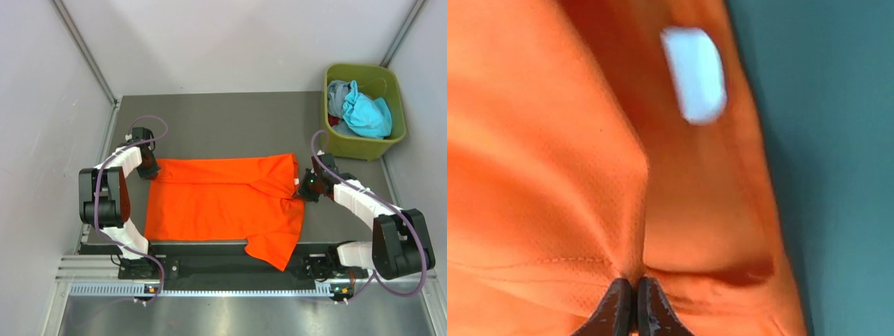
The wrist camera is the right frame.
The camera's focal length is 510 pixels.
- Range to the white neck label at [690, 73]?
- Around 14.7 cm.
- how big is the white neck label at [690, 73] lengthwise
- Approximately 2.7 cm.
